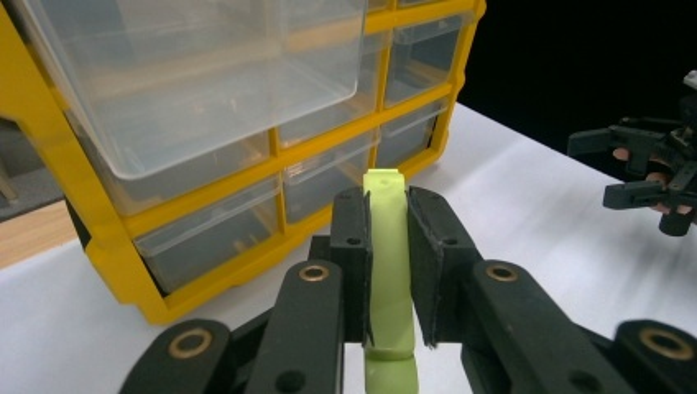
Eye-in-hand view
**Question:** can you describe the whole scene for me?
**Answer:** a black two-fingered gripper holds a long light green piece over a white surface. behind it is a yellow organizer with clear plastic drawers, one of them pulled out. another black gripper is partly visible on the right, with a dark background behind it.

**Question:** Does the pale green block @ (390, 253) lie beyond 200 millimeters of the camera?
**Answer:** no

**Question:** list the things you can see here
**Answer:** black grippers, light green piece, yellow organizer, clear drawers, white surface

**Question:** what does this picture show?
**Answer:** a black gripper is holding a light green stick-like piece in front of a yellow storage unit with clear drawers.

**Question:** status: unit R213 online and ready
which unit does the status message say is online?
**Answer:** it says unit R213 is online.

